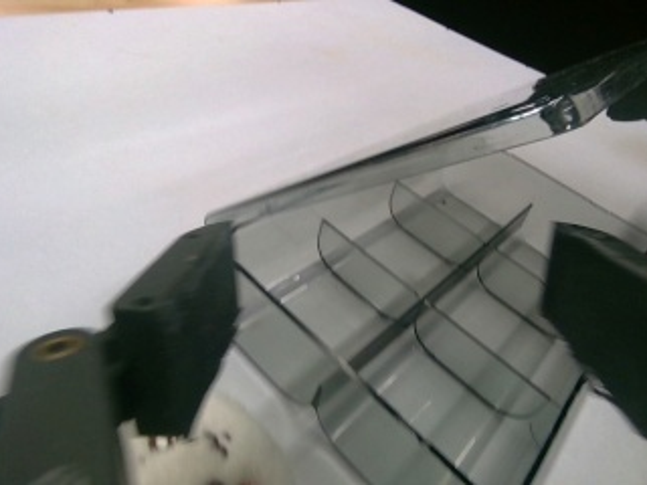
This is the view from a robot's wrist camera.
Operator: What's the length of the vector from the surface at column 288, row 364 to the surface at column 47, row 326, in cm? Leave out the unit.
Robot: 9.2
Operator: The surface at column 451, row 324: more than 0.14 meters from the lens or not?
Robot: Yes
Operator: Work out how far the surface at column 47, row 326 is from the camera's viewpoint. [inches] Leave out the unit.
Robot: 6.7
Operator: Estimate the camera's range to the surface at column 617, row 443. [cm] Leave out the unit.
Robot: 17.5
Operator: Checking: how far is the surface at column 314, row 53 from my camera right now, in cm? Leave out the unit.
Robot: 42.9
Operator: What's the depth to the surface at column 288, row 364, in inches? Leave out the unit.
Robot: 6.9
